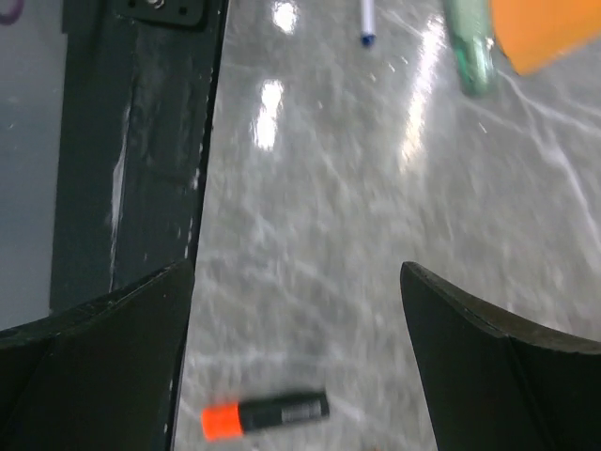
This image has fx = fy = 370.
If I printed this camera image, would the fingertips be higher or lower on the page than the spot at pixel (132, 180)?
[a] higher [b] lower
[b] lower

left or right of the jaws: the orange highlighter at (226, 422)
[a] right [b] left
[b] left

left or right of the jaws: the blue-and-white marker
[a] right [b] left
[a] right

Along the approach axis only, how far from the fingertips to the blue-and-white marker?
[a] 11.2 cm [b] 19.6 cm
[b] 19.6 cm

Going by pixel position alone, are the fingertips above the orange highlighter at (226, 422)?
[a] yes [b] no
[a] yes

